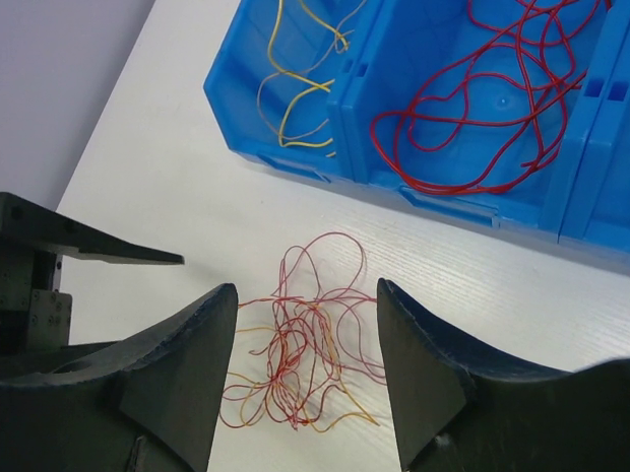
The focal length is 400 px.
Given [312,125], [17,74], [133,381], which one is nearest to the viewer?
[133,381]

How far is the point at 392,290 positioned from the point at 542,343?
215mm

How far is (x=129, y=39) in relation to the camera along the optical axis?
2.205ft

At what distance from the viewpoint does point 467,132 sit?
0.34 metres

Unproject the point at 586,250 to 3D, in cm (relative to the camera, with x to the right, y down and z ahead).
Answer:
(17.7, 0.9, 25.6)

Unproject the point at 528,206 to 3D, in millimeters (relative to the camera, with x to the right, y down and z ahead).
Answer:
(140, -19, 259)

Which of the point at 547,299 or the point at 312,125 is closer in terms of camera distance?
the point at 547,299

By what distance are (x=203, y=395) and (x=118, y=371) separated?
42 mm

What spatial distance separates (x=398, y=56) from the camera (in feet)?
1.00

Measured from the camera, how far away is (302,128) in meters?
0.43

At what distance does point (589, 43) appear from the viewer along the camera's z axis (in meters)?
0.31

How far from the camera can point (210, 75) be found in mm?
362

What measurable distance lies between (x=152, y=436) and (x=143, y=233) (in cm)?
49.5

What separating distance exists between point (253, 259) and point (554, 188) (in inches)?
11.46

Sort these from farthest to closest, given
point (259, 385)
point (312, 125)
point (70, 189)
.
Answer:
point (70, 189) → point (312, 125) → point (259, 385)

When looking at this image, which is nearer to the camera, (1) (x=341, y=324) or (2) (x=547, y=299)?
(2) (x=547, y=299)

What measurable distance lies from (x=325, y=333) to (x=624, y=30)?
29.6 centimetres

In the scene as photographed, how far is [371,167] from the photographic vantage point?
1.043 feet

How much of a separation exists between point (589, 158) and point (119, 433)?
0.23m

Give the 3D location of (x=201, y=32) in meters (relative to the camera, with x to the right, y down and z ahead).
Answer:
(-0.163, -0.292, 0.575)

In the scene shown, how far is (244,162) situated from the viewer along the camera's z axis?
470 mm

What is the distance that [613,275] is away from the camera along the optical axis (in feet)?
0.89

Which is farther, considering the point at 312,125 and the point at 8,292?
the point at 312,125
